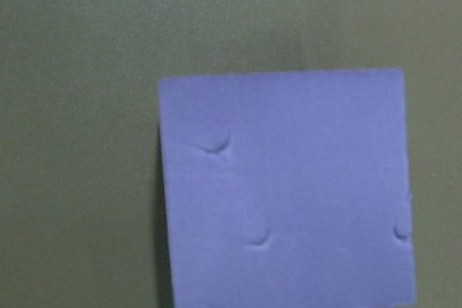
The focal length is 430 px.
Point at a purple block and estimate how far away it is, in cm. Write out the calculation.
Pixel: (286, 168)
Edge pixels: (166, 204), (408, 190)
Apparent size = √((408 - 166)² + (204 - 190)²) = 242 px
Actual size ≈ 6.0 cm
Distance = focal length × actual size / apparent size = 430 × 6.0 / 242 = 10.7 cm
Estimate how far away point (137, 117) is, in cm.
15.7
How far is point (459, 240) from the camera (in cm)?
17.4
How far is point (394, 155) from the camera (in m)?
0.106
